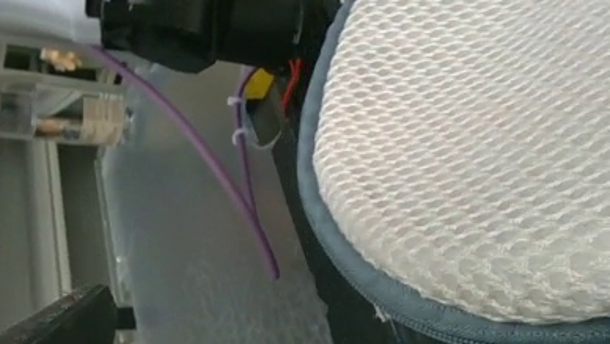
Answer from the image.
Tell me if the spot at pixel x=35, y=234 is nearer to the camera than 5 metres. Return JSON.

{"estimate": true}

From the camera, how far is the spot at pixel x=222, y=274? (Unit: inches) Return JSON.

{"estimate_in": 23.8}

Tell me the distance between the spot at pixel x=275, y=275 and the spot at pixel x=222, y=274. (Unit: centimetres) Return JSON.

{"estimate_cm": 10.6}

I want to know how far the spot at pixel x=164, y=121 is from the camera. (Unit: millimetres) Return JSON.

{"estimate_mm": 773}

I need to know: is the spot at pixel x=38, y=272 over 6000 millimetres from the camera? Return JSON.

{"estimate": false}

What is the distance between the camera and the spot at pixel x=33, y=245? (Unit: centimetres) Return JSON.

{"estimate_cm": 246.4}

